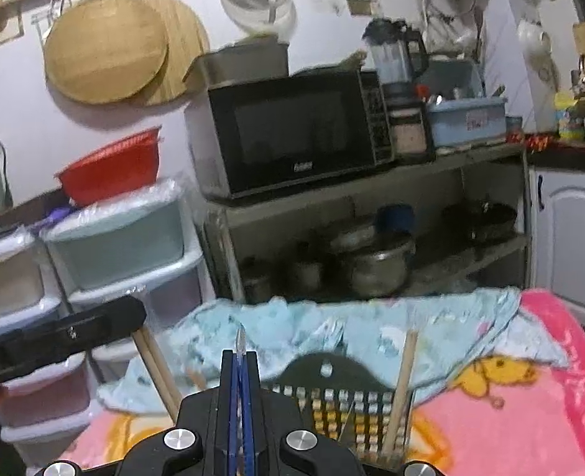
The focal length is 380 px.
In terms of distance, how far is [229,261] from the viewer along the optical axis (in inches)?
32.64

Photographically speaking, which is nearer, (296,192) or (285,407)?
(285,407)

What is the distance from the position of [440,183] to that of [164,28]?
121.1 centimetres

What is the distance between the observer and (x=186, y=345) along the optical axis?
0.668m

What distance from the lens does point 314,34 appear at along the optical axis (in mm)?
1233

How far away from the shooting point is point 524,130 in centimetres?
138.3

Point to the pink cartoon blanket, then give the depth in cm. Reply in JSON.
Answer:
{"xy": [521, 421], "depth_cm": 37.0}

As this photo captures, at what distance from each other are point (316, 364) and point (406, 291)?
0.799 m

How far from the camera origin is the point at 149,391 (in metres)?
0.558

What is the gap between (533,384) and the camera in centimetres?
42.2

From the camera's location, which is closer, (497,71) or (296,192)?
(296,192)

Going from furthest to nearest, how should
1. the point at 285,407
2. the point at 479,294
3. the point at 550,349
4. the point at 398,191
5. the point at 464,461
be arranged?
the point at 398,191, the point at 479,294, the point at 550,349, the point at 464,461, the point at 285,407

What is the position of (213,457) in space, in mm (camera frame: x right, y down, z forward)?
(-16, 48, 73)

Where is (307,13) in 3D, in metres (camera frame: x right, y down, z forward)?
(0.080, -0.808, 1.209)

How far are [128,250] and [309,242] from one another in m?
0.592

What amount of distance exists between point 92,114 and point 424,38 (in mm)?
1247

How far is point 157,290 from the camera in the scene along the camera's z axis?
845 mm

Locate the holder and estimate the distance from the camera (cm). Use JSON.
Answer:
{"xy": [341, 402], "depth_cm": 35.4}

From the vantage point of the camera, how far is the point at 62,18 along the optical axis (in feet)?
2.840
